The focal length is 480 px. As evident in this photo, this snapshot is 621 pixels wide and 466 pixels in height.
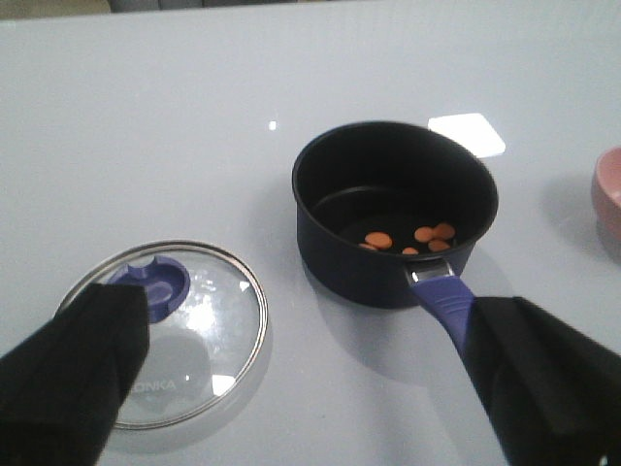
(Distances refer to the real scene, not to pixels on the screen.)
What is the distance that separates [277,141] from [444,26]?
39.8 cm

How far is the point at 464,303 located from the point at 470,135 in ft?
1.061

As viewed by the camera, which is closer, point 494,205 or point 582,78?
point 494,205

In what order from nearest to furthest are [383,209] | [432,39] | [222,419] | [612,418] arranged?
[612,418]
[222,419]
[383,209]
[432,39]

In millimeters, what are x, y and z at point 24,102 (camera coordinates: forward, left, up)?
(589, 349, 135)

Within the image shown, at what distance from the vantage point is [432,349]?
1.253 ft

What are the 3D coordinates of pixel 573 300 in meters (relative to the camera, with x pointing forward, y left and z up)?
(0.421, -0.229, -0.076)

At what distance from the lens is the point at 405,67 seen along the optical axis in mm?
683

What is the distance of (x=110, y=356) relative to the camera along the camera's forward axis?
82 millimetres

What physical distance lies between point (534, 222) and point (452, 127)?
16.4cm

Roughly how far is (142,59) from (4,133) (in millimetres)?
206

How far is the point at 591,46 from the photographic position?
74.4 centimetres

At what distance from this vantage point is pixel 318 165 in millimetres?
435

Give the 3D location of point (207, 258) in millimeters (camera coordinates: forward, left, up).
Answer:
(435, 94, -41)

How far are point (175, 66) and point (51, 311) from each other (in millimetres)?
387

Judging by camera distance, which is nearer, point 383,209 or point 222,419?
point 222,419

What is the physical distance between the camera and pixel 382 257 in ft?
1.109

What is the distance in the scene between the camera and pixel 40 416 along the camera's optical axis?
0.216 ft

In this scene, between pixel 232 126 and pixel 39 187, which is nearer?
pixel 39 187

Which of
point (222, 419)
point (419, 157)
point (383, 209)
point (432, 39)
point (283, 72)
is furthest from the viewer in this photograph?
point (432, 39)

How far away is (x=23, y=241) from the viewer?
44.4cm

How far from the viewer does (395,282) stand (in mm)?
360

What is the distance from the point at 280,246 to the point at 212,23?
18.35 inches
